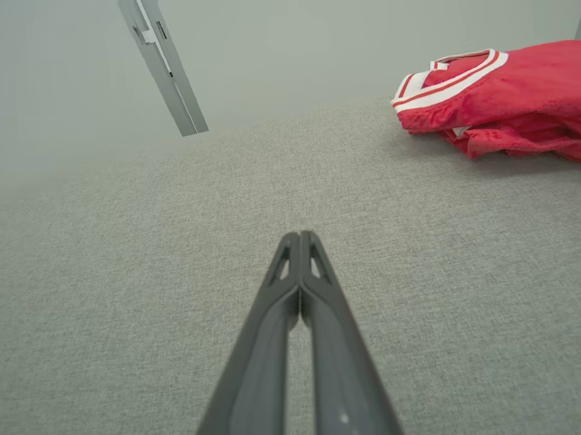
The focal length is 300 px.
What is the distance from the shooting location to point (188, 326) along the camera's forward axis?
7.49 inches

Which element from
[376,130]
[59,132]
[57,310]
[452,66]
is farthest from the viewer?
[59,132]

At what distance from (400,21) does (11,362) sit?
839 mm

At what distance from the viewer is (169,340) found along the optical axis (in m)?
0.186

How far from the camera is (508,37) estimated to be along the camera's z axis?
0.695m

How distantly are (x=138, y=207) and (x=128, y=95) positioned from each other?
0.562 metres

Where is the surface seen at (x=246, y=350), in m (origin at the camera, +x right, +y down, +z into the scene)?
(-0.009, 0.028, 0.063)

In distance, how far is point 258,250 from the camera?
224 mm

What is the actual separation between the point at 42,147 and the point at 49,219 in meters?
0.630

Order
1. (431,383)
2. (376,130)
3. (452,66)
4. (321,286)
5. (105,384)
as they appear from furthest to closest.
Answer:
(376,130) → (452,66) → (105,384) → (431,383) → (321,286)

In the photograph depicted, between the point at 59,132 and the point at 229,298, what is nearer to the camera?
the point at 229,298

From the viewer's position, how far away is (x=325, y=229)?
225 millimetres

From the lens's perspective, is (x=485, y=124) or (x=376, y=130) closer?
(x=485, y=124)

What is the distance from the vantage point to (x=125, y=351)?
0.187 meters

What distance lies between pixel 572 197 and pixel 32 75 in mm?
979

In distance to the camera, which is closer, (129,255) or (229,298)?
(229,298)

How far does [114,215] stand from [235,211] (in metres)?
0.136

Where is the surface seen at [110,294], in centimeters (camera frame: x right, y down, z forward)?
(-13.5, 5.8, 22.2)

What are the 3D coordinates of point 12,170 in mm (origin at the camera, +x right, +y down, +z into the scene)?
(-787, -133, 813)

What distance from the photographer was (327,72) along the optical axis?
71.5cm

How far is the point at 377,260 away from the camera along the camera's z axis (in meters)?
0.197

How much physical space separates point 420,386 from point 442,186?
151mm

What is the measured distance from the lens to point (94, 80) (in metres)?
0.687
